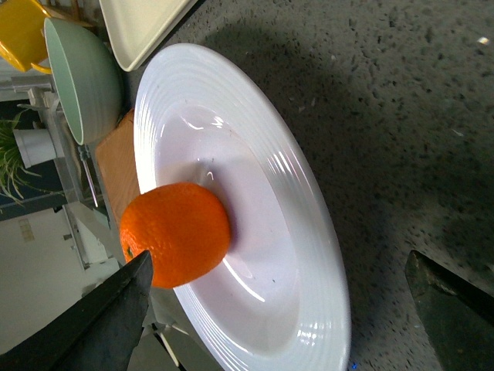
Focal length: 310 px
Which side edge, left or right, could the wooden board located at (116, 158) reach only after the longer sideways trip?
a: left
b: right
b: right
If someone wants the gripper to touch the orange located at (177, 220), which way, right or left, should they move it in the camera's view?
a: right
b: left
b: left
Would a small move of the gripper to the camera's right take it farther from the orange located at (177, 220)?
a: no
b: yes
b: yes
